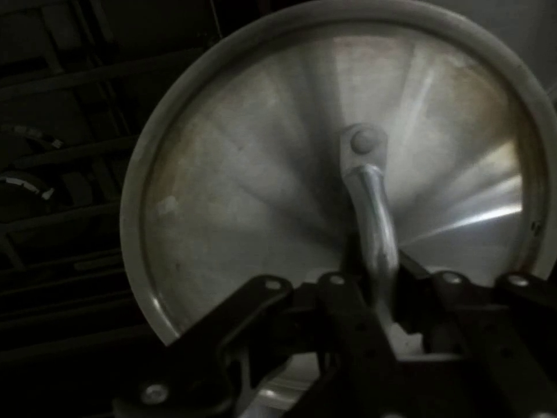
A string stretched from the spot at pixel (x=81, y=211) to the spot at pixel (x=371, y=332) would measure 33 cm.
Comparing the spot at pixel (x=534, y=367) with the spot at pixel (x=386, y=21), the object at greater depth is the spot at pixel (x=386, y=21).
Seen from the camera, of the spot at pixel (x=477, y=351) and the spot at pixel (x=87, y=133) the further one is the spot at pixel (x=87, y=133).
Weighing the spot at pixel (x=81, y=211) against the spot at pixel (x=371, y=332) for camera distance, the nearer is the spot at pixel (x=371, y=332).
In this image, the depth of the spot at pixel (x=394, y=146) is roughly 16 cm.
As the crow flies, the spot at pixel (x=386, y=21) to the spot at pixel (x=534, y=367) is 12 cm.
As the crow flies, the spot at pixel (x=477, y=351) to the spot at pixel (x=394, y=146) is 9 cm.
